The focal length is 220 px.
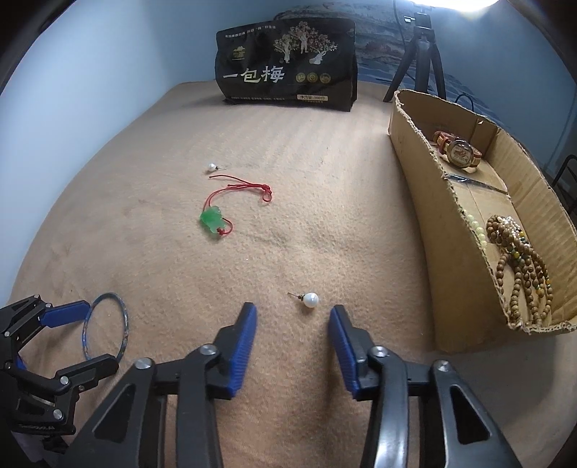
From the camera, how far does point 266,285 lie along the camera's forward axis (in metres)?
0.14

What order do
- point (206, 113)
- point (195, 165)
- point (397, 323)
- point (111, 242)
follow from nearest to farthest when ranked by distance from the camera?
point (397, 323)
point (111, 242)
point (195, 165)
point (206, 113)

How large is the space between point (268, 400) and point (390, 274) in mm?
108

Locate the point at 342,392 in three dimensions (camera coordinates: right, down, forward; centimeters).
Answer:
(2.8, 7.8, 10.0)

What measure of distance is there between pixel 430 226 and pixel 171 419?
20.7 cm

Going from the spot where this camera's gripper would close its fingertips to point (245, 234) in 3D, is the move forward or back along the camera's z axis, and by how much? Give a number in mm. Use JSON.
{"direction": "forward", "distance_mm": 32}

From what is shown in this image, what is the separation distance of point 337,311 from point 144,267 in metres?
0.15

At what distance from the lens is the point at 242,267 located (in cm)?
14.6

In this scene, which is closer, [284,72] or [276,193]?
[276,193]

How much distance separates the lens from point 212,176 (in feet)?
0.67

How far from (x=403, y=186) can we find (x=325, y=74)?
0.692ft

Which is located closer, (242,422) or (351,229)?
(242,422)

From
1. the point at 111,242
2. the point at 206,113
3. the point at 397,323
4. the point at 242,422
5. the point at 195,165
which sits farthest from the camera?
the point at 206,113

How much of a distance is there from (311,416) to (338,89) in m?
0.36

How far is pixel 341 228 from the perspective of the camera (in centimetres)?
15.7

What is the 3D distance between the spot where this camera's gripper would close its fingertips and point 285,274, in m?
0.03

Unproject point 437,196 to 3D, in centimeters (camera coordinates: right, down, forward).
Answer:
(8.6, -3.2, 10.6)

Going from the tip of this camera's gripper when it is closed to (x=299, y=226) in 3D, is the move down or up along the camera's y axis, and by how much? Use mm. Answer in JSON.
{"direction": "up", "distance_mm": 54}

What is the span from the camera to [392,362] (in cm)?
6.4

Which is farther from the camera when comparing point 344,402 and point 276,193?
point 276,193

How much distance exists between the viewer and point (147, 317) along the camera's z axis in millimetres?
131

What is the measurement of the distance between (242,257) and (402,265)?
110 millimetres

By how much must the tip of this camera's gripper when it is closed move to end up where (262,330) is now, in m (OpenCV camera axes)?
(-0.017, 0.010, -0.006)

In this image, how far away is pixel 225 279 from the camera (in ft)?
0.47

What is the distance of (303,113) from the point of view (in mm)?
274

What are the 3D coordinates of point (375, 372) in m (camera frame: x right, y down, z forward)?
(0.030, 0.043, 0.065)

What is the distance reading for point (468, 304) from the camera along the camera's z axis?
7.4 cm
